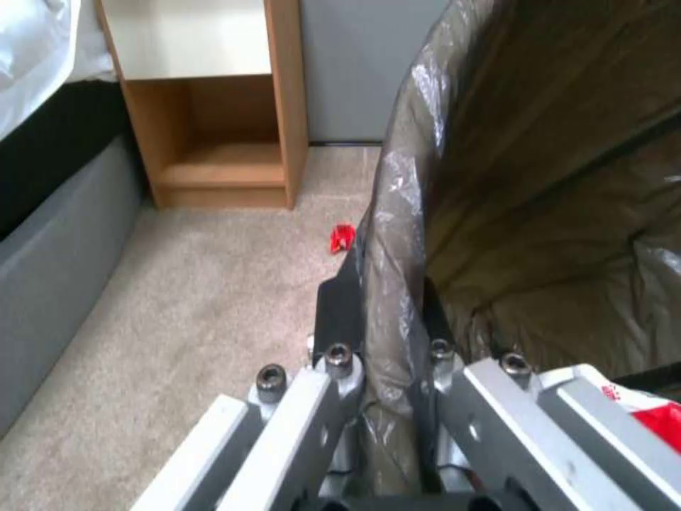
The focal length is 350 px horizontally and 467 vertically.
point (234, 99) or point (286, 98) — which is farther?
point (234, 99)

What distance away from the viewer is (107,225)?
0.819m

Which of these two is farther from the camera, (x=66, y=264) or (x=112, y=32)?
(x=112, y=32)

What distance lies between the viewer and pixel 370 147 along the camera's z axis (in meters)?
1.234

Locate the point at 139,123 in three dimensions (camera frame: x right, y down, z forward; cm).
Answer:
(-52.2, -25.5, 91.7)

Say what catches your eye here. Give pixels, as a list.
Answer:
- small red scrap (342,238)

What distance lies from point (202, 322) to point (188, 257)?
0.196m

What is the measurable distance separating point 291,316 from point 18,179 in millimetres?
518

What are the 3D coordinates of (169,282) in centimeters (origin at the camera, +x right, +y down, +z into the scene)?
(-39.5, 5.1, 81.5)

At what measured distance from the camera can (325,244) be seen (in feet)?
2.908

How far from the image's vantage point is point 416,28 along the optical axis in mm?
1059

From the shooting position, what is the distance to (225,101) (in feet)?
3.914

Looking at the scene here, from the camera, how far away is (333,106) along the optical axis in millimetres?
1189

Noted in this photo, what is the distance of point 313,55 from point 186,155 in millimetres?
461

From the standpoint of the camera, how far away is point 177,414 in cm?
59.5

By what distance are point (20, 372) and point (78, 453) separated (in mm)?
165

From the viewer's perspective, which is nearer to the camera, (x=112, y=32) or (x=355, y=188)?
(x=112, y=32)

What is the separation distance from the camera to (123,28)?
2.603 ft
